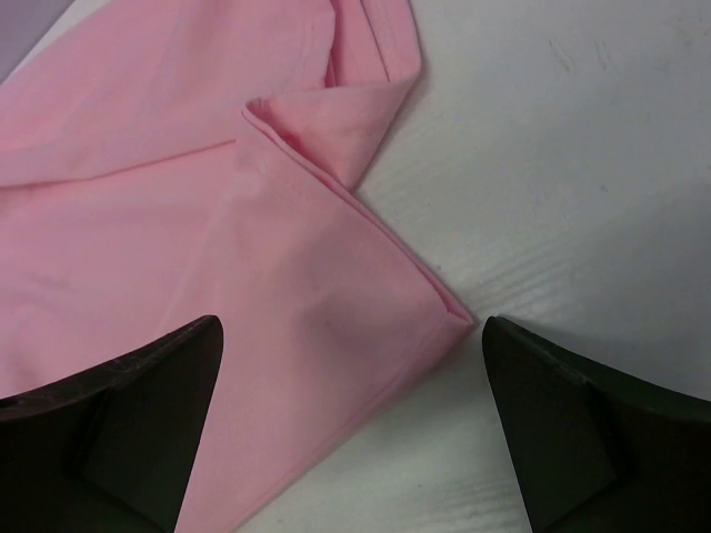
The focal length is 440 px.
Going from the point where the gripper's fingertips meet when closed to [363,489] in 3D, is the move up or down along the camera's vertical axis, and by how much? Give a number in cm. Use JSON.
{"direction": "down", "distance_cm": 6.8}

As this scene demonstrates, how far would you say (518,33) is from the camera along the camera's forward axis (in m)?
0.154

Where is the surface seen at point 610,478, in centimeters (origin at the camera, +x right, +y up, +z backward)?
(4.4, -3.6, -7.3)

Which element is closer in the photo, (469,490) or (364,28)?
(469,490)

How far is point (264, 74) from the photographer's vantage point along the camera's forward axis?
205mm

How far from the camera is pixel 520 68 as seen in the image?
0.153 metres

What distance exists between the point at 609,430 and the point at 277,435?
5.65 inches

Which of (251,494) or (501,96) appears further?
(251,494)

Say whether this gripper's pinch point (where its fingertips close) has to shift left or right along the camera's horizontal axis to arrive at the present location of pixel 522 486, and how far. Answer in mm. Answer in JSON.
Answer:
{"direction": "right", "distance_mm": 47}

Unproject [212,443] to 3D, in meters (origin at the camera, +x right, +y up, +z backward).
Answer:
(-0.065, -0.083, -0.202)

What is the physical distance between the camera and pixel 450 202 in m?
0.161

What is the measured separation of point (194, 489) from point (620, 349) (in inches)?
7.50

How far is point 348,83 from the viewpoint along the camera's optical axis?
0.603 ft

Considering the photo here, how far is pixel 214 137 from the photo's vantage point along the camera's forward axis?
0.216 metres

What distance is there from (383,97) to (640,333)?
119 millimetres

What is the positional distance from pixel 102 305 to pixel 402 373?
18.2cm

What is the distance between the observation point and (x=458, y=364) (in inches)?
6.11

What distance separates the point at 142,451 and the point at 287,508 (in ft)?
0.357

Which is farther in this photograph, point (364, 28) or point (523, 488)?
point (364, 28)

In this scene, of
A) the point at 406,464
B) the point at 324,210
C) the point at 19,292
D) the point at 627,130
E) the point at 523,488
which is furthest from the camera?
the point at 19,292

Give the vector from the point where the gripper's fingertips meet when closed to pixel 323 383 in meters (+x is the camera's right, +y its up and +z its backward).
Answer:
(-0.009, -0.029, -0.028)

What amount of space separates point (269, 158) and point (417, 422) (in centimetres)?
12.4

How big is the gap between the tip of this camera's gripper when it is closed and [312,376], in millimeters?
44

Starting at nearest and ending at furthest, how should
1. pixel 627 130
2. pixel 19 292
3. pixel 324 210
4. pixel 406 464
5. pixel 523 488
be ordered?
1. pixel 523 488
2. pixel 627 130
3. pixel 406 464
4. pixel 324 210
5. pixel 19 292

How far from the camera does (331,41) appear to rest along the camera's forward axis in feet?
0.616

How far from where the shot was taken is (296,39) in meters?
0.198

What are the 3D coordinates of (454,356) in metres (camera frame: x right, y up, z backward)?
(0.036, -0.033, -0.156)
